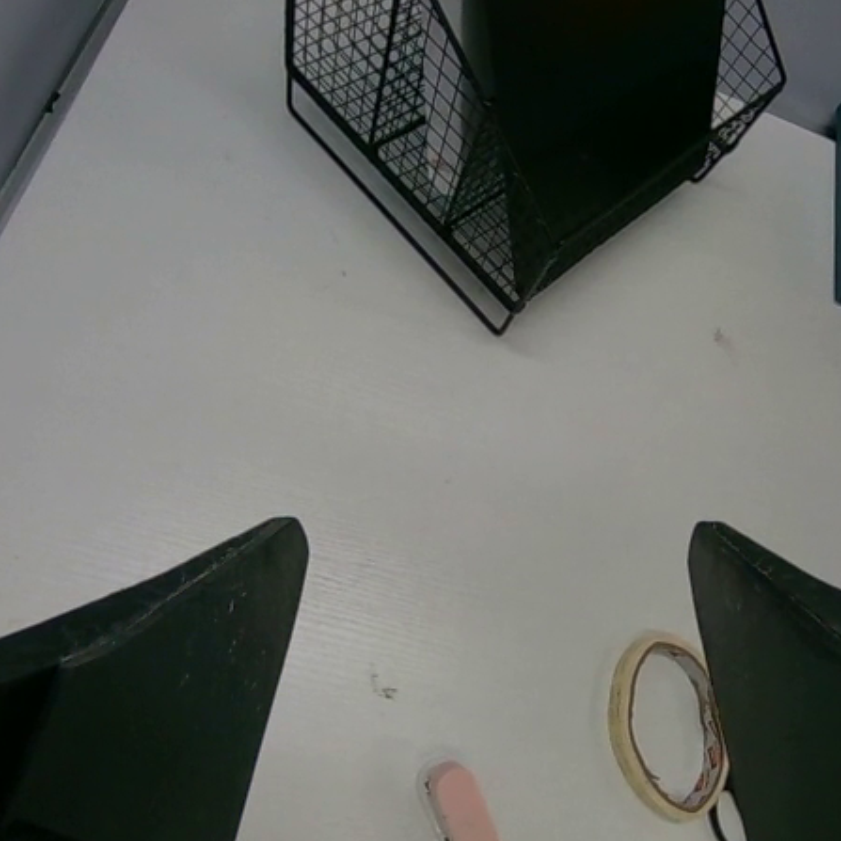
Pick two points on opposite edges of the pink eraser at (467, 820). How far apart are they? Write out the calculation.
Real size ≈ 2.9 cm
Edge pixels: (437, 832), (488, 812)
Size in the image = √((488 - 437)² + (832 - 812)²) = 55 px
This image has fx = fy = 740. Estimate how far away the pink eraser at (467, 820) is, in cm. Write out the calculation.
Depth = focal length × real size / size in the image = 740 × 2.9 / 55 = 39.0 cm
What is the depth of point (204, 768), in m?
0.10
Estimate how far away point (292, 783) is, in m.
0.39
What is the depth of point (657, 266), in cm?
57.4
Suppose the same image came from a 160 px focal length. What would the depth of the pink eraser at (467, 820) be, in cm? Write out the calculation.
Depth = focal length × real size / size in the image = 160 × 2.9 / 55 = 8.4 cm
